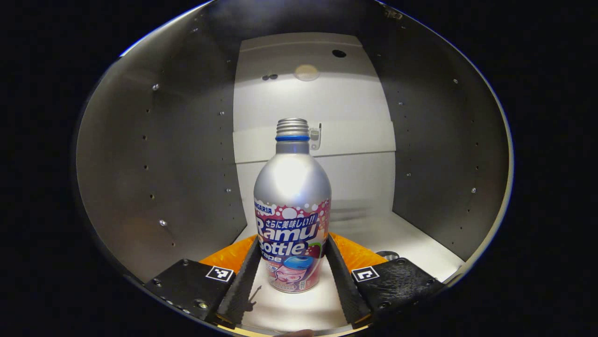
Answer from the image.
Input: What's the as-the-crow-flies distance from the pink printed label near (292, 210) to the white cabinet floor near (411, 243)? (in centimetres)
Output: About 22.4 centimeters.
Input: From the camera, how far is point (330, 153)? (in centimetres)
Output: About 29.1 centimeters.
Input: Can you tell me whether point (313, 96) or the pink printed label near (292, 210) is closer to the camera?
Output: The pink printed label near (292, 210).
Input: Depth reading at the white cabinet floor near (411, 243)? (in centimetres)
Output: About 15.9 centimeters.
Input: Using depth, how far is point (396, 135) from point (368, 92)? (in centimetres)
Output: About 12.9 centimeters.
